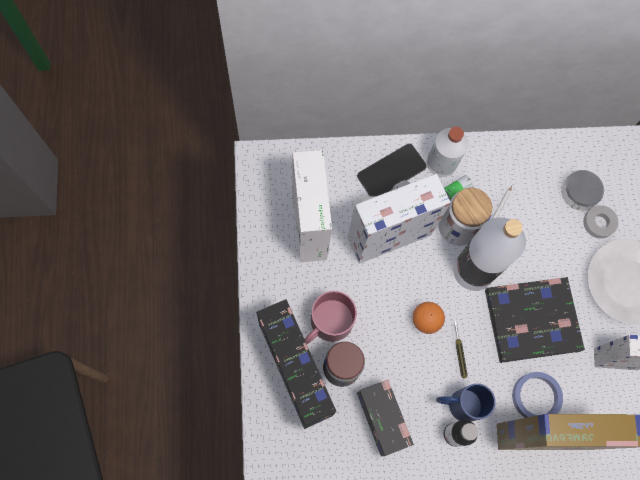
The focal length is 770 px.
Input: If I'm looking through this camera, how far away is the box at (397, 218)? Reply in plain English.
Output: Somewhere near 1.43 metres.
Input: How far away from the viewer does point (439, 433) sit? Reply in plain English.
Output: Roughly 1.54 metres.
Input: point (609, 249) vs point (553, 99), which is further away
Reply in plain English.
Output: I'd go with point (553, 99).
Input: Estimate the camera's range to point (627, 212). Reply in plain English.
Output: Point (627, 212) sits about 1.68 metres away.
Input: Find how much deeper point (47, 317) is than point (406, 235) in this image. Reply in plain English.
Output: 0.92 metres, approximately.
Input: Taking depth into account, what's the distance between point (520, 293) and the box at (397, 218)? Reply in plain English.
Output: I'd say 0.35 metres.
